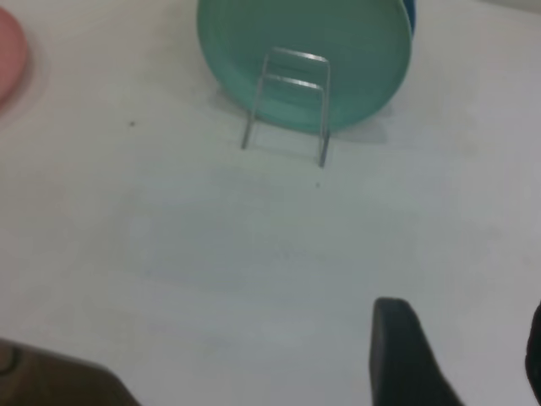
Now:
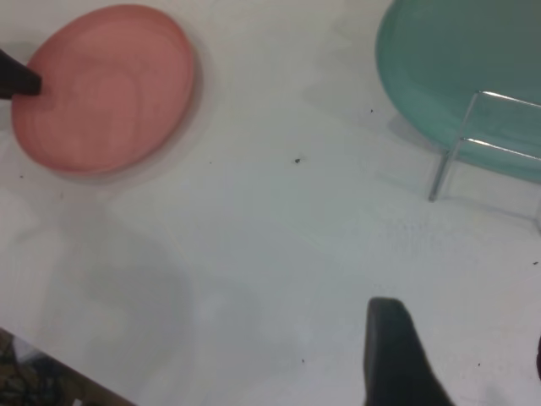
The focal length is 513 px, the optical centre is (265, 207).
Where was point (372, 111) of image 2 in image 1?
[193, 89]
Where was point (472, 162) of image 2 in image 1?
[270, 121]
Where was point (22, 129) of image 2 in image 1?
out of view
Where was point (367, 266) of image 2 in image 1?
[197, 197]
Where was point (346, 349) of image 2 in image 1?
[184, 258]
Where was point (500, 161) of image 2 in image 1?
[288, 118]
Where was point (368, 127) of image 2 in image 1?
[190, 100]
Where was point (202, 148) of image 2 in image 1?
[41, 115]
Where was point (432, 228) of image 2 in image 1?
[245, 167]
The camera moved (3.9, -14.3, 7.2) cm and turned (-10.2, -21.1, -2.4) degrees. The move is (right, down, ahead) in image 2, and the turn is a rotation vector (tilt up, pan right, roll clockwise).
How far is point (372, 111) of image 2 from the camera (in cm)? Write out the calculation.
In image 1: (193, 89)
Lens distortion: small
With the camera's turn undone = (193, 89) rotated by (10.2, 21.1, 2.4) degrees = (394, -16)
Shift in y = -16 - 111 = -127 px
Pixels from centre = -16 - 207 = -223 px
Depth = (focal length × move down - pixels from centre × move ahead) / shift = (513 × (-14.3) - (-223) × 7.2) / (-127) = (-7335.9 - (-1605.6)) / (-127) = -5730.3 / (-127) = 45.1 cm
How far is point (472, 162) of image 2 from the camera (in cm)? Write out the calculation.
In image 1: (270, 121)
Lens distortion: small
With the camera's turn undone = (270, 121) rotated by (10.2, 21.1, 2.4) degrees = (481, 16)
Shift in y = 16 - 162 = -146 px
Pixels from centre = 16 - 207 = -191 px
Depth = (focal length × move down - pixels from centre × move ahead) / shift = (513 × (-14.3) - (-191) × 7.2) / (-146) = (-7335.9 - (-1375.2)) / (-146) = -5960.7 / (-146) = 40.8 cm
